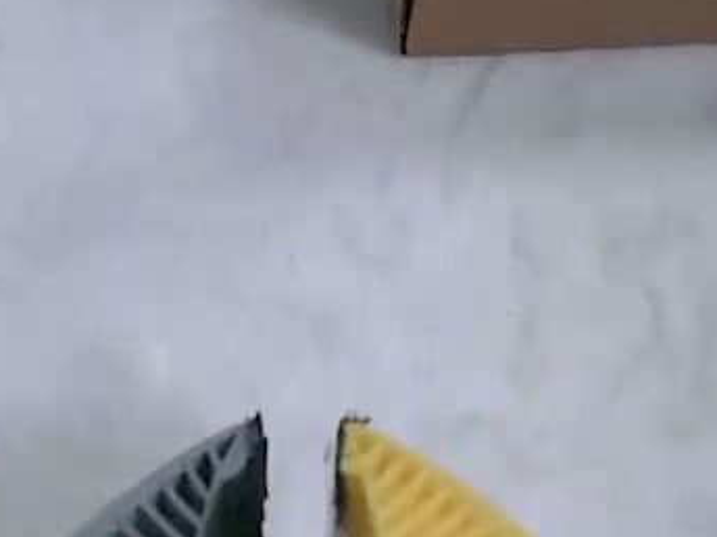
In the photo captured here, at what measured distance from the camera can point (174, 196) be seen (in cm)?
22.2

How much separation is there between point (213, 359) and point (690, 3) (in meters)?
0.14

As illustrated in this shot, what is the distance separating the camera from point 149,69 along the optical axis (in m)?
0.23

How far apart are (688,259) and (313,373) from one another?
8.9 centimetres

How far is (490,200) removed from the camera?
0.22 metres

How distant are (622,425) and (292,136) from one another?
10.1cm

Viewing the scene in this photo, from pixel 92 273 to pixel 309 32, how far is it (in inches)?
3.22

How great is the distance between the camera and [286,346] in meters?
0.21

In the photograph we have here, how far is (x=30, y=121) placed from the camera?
227mm

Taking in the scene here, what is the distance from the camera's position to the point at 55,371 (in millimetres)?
207

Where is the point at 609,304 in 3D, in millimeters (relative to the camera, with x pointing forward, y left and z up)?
(216, -57, -8)

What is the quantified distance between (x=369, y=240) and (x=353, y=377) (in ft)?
0.11

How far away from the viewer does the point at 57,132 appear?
226mm

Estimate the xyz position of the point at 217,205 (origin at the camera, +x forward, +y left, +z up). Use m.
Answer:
(0.222, 0.033, 0.015)

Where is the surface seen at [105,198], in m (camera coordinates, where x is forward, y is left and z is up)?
(0.221, 0.060, 0.016)

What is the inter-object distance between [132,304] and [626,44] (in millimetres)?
139

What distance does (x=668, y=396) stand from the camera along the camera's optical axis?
0.21 m

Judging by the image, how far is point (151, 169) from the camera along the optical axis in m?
0.22
